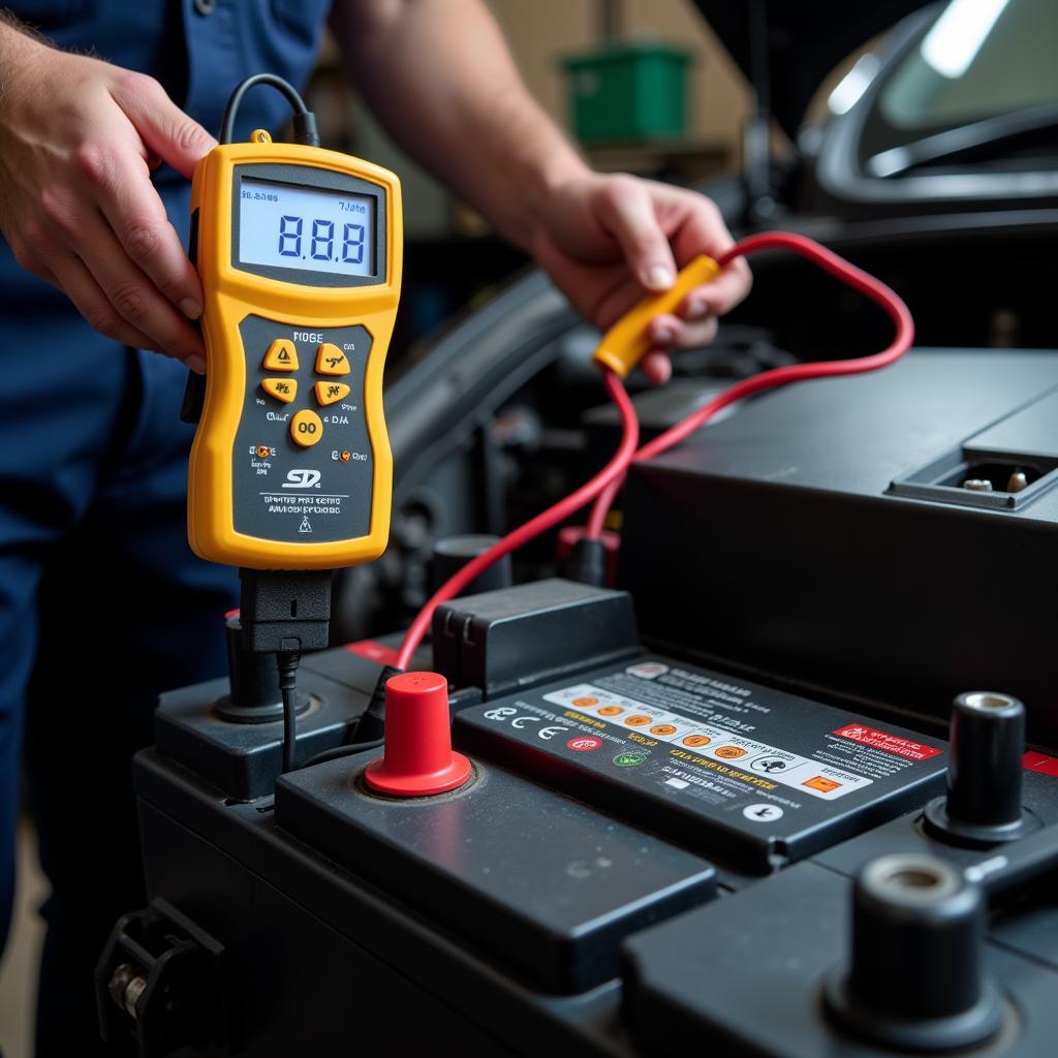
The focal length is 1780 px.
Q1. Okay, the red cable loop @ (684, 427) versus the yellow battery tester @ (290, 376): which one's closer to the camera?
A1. The yellow battery tester.

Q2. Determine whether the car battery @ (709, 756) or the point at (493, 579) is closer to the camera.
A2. The car battery @ (709, 756).

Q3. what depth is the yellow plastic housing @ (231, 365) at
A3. 0.700 meters.

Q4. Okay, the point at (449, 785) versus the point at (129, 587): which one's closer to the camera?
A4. The point at (449, 785).

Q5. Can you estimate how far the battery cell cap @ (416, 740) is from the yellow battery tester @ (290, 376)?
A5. 0.156 meters.

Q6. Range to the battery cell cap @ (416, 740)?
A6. 0.670 meters.

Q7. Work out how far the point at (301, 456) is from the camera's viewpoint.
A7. 0.713 meters.

